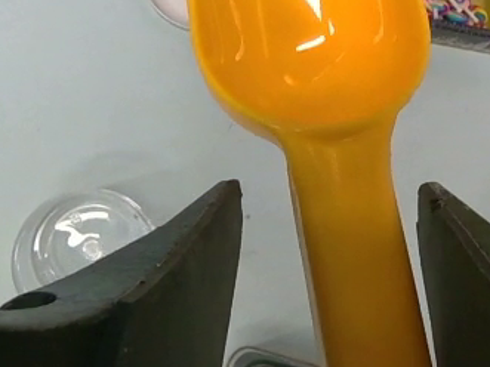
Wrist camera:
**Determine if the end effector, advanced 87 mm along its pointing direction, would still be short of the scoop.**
no

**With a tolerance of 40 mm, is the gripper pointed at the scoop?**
yes

